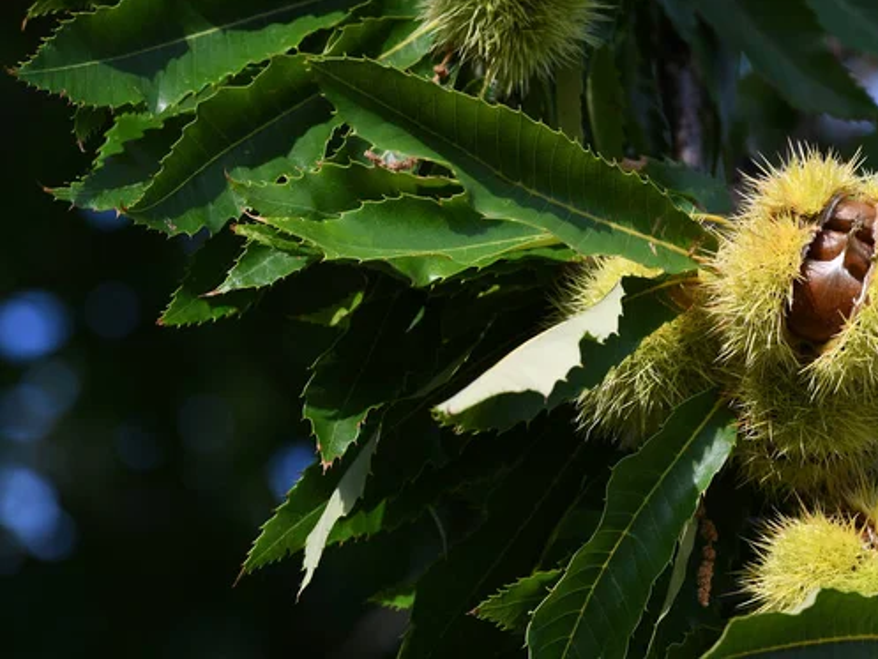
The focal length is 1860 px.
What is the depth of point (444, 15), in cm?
51.7
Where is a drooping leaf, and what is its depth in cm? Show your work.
Pixel: (514, 163)
Edge pixels: (313, 64), (691, 251)
Size in pixels = √((691 - 313)² + (251 - 64)²) = 422 px
True size ≈ 10.5 cm
Depth = focal length × true size / size in pixels = 1860 × 10.5 / 422 = 46.3 cm
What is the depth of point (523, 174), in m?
0.464
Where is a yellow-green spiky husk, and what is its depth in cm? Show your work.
Pixel: (870, 347)
Edge pixels: (817, 488), (838, 159)
Size in pixels = √((838 - 817)² + (488 - 159)²) = 330 px
True size ≈ 8.2 cm
Depth = focal length × true size / size in pixels = 1860 × 8.2 / 330 = 46.2 cm
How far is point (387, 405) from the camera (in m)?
0.487
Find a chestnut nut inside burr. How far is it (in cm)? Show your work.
Pixel: (834, 271)
Edge pixels: (806, 340), (862, 202)
Size in pixels = √((862 - 806)² + (340 - 202)²) = 149 px
True size ≈ 3.7 cm
Depth = focal length × true size / size in pixels = 1860 × 3.7 / 149 = 46.2 cm
